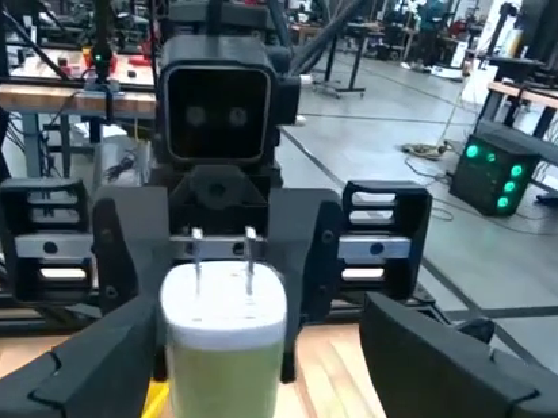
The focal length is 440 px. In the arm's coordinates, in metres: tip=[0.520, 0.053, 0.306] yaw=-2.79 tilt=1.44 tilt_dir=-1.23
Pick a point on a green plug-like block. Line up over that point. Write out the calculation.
Green plug-like block: at (221, 342)
Spot straight below the gripper: (264, 313)
Offset right in the picture ≈ -0.011 m
Offset up in the picture ≈ -0.013 m
Picture right, in the arm's axes = (cos(yaw), sin(yaw)) = (cos(-2.79), sin(-2.79)) = (-0.939, -0.344)
Picture up, in the arm's axes = (-sin(yaw), cos(yaw)) = (0.344, -0.939)
Move = offset right × picture right + offset up × picture up = -0.011 × (-0.939, -0.344) + (-0.013) × (0.344, -0.939) = (0.006, 0.016) m
Target = tip + move = (0.520, 0.053) + (0.006, 0.016) = (0.526, 0.069) m
Length of the move = √(0.006² + 0.016²) = 0.017 m
Lined up already (within 0.02 m)? 0.017 < 0.02, so yes
